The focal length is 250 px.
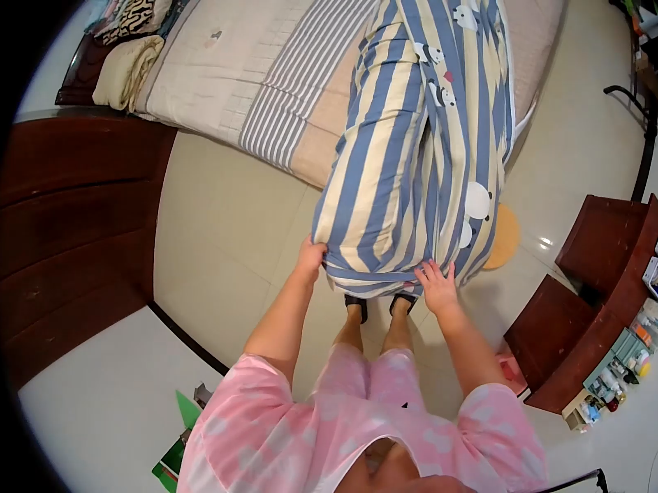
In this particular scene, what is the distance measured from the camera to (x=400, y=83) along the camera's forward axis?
45.8cm

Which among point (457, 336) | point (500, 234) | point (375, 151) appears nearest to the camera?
point (457, 336)

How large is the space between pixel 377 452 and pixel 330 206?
19.08 inches

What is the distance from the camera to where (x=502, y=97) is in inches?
18.14

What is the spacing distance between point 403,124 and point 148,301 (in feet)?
7.882

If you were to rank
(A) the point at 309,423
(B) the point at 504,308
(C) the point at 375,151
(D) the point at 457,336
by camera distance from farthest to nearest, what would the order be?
(B) the point at 504,308 > (C) the point at 375,151 > (D) the point at 457,336 > (A) the point at 309,423

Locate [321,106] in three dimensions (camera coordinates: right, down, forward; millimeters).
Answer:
(-40, -422, 683)

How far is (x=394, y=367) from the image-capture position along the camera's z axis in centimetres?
69.0

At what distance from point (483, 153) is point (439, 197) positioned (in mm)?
159

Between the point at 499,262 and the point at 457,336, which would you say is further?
the point at 499,262

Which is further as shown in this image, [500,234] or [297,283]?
[500,234]

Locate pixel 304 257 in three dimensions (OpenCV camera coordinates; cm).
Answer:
(-5.5, 2.4, 56.3)

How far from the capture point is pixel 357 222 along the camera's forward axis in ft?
1.729

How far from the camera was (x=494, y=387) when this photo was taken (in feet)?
0.920

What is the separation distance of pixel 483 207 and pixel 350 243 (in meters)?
0.348

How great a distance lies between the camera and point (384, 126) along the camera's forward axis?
0.476 m

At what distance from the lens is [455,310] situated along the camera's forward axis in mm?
482

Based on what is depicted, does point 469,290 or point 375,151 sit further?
point 469,290

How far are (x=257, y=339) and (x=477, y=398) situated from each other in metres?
0.373

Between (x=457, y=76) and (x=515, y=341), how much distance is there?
1143 millimetres

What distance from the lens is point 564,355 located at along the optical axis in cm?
54.9

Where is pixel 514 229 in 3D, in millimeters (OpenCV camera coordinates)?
(690, -70, 759)

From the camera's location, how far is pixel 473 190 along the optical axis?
534 millimetres
